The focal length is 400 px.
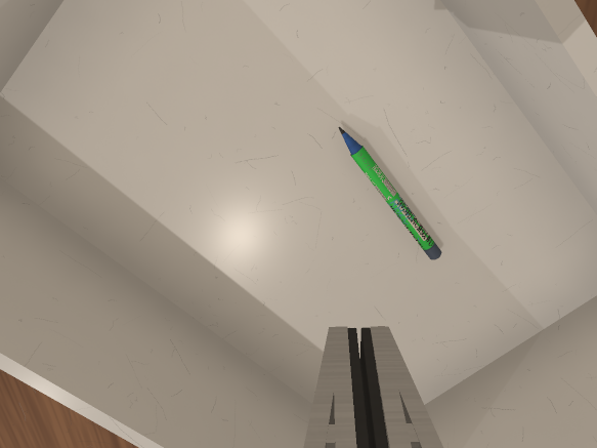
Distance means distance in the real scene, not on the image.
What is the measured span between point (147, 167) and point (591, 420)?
0.831 ft

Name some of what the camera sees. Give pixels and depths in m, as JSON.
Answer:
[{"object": "pen", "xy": [391, 196], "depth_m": 0.198}, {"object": "bin", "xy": [245, 226], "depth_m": 0.219}]

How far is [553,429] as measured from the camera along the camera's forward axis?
0.643ft

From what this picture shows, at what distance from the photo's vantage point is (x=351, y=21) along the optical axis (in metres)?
0.17

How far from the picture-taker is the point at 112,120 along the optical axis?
0.655 ft

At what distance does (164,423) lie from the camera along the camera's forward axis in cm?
18.9

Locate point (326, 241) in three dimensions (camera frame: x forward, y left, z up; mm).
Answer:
(220, -16, -9)

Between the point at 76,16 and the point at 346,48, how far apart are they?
118 millimetres

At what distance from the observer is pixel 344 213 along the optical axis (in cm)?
21.2

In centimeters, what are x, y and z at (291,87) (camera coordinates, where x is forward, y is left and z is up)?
(18.7, 0.3, 6.4)

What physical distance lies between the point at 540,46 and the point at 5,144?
236mm

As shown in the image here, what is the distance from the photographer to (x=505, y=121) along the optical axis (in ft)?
0.61

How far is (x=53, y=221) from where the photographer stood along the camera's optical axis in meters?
0.22

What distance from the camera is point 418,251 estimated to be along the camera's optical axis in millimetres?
219
